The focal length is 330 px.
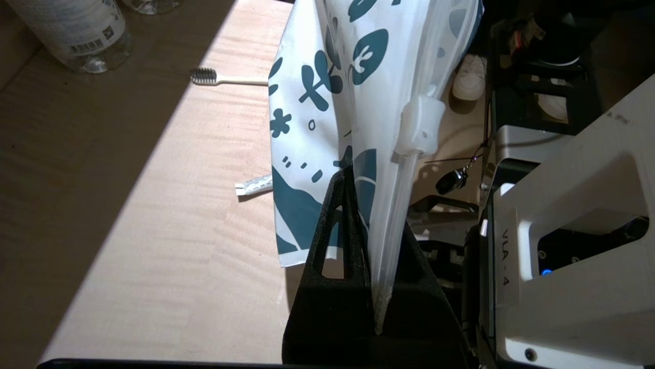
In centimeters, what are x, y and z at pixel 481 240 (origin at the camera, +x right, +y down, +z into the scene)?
(19.3, 6.3, 41.6)

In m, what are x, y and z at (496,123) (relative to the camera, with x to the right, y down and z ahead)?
(0.222, -0.087, 0.436)

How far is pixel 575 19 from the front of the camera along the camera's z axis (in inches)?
16.28

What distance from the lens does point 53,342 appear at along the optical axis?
20.6 cm

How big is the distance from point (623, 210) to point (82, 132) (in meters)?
0.46

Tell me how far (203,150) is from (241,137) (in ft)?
0.11

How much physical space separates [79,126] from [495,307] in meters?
0.43

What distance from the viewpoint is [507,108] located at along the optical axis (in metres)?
0.45

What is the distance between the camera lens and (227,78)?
0.31 m

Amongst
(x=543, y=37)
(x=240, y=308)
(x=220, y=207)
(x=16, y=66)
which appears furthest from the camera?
(x=543, y=37)

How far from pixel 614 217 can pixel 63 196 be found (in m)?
0.49

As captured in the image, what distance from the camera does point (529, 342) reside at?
0.31 meters

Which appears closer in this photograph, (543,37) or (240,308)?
(240,308)

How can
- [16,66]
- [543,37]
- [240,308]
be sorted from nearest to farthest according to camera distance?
[240,308]
[16,66]
[543,37]

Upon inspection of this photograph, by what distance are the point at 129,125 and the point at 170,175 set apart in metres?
0.06

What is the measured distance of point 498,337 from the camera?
334 mm

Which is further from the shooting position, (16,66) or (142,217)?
(16,66)

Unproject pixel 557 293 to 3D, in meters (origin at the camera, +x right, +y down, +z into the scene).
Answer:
(0.183, 0.083, 0.263)

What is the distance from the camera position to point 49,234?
235 mm

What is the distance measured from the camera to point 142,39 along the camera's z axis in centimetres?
32.4

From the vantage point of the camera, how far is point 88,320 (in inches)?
8.40

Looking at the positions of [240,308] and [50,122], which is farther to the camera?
[50,122]

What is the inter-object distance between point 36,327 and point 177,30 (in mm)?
278
